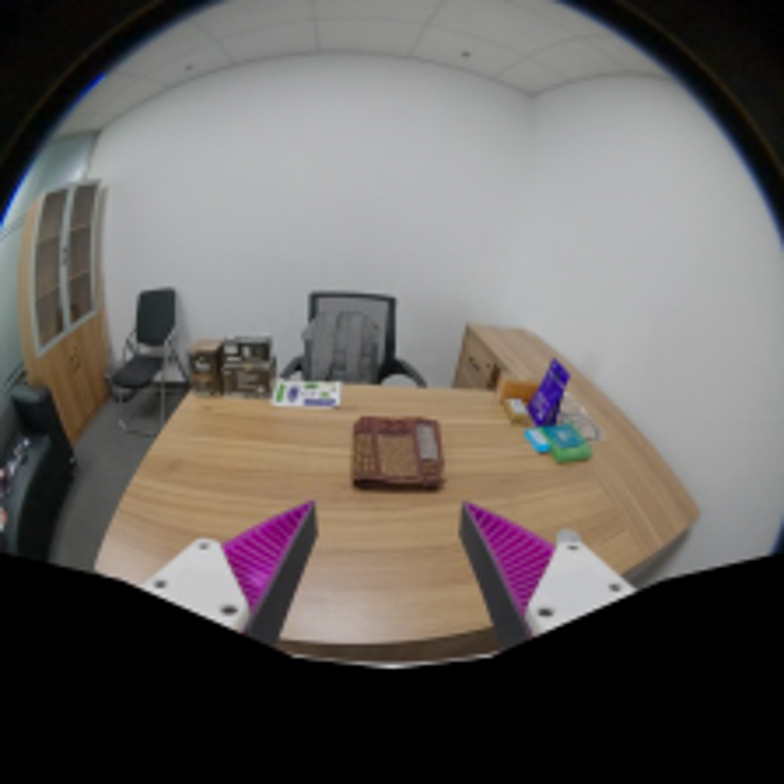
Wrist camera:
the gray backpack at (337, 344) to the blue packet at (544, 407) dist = 85 cm
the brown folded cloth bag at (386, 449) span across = 19 cm
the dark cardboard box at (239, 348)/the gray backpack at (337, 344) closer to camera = the dark cardboard box
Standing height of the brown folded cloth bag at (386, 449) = 5 cm
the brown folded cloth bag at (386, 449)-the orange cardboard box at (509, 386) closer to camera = the brown folded cloth bag
